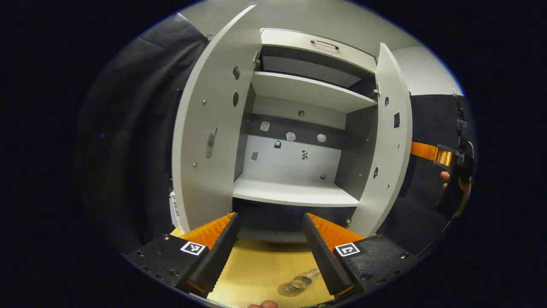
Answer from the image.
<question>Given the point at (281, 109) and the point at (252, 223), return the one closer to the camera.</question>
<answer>point at (252, 223)</answer>
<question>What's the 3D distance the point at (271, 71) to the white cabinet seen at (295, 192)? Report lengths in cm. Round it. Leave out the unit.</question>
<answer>64</answer>
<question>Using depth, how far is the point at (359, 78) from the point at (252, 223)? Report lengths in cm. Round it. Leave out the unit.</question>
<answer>84</answer>
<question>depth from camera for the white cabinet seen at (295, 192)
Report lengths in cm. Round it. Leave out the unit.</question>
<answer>45</answer>
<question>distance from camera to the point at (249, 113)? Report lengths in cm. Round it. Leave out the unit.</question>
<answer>53</answer>
